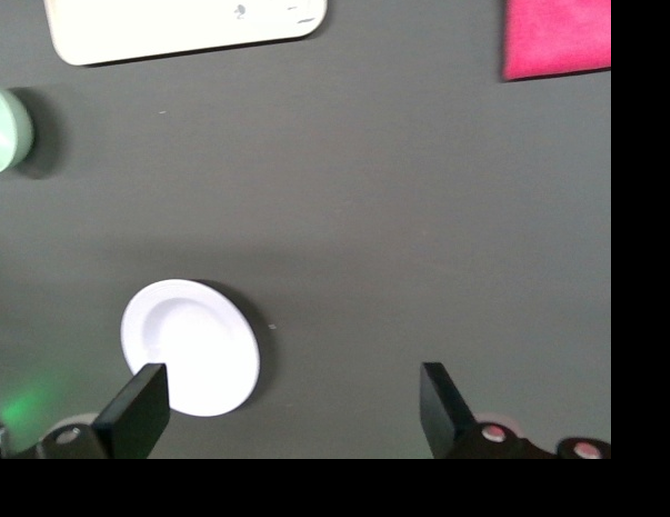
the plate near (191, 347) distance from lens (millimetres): 662
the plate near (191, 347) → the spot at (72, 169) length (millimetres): 323
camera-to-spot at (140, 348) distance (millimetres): 667
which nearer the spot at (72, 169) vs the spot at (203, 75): spot at (203, 75)
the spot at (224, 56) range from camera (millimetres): 539
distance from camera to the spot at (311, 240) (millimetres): 575
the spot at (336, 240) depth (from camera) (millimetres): 566
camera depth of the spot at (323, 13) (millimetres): 492
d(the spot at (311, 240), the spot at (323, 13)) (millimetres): 277
